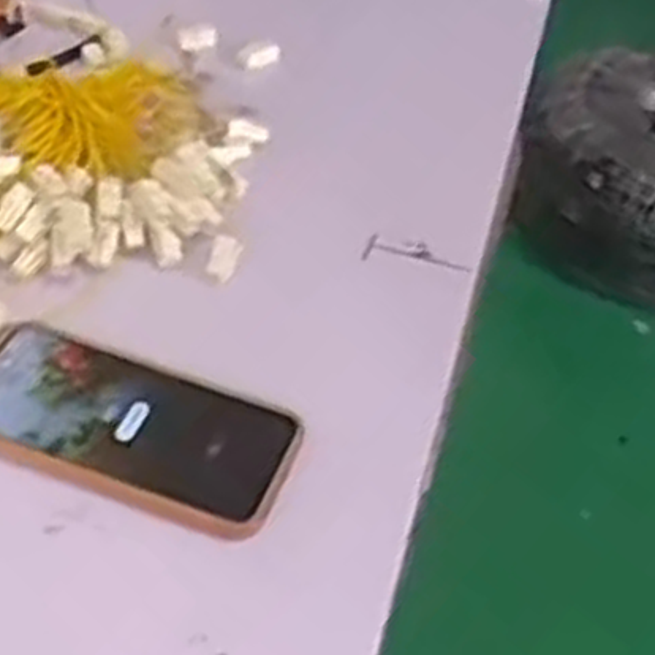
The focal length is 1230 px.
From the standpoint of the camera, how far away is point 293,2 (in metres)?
1.029

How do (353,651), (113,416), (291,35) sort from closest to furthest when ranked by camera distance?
(353,651), (113,416), (291,35)

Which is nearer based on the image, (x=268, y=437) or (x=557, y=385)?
(x=268, y=437)

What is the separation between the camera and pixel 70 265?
67.2cm

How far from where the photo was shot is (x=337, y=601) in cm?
55.8

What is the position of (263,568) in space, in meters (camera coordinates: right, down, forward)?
(-0.029, 0.108, 0.560)

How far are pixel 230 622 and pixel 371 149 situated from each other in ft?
1.943

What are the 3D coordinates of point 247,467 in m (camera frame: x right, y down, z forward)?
(-0.038, 0.067, 0.593)

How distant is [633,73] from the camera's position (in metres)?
1.836

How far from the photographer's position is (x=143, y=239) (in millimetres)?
695

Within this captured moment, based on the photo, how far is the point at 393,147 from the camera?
1.048 metres

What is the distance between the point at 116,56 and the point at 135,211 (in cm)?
17.6

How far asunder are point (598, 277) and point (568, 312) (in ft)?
0.227

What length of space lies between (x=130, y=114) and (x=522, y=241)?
1113 mm

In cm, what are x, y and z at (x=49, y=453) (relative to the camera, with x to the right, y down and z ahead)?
(-13.2, 6.0, 58.5)

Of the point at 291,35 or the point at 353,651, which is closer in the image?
the point at 353,651

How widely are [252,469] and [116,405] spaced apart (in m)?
0.075

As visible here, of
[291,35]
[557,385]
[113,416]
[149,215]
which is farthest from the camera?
[557,385]

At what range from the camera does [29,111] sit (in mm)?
704

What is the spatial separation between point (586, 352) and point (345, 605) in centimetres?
121.8

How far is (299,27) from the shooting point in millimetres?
1037

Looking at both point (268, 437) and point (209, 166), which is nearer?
point (268, 437)

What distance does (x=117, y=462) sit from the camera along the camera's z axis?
58.7 cm
